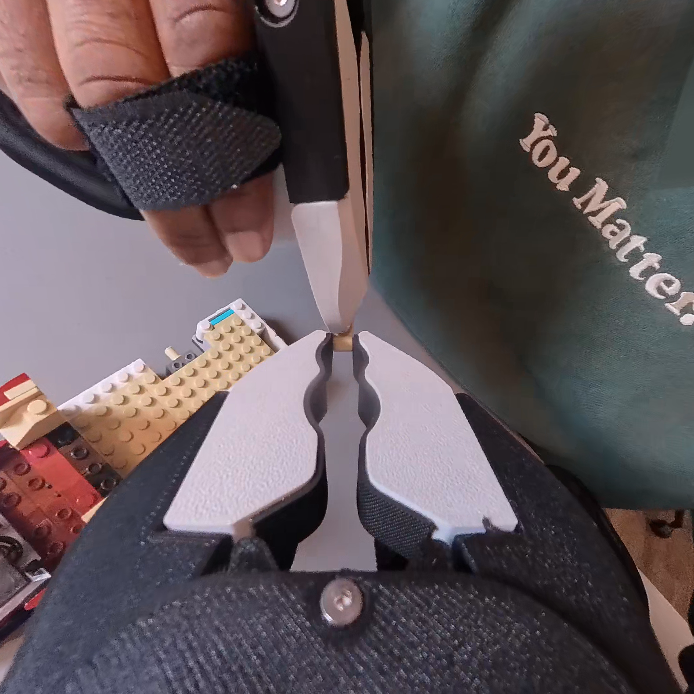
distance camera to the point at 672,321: 17.8 cm
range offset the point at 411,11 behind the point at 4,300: 3.4 cm
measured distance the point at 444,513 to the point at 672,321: 18.8 cm
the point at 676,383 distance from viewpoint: 18.6 cm
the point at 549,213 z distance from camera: 20.0 cm
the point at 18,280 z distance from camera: 18.5 cm
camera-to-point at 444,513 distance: 6.5 cm
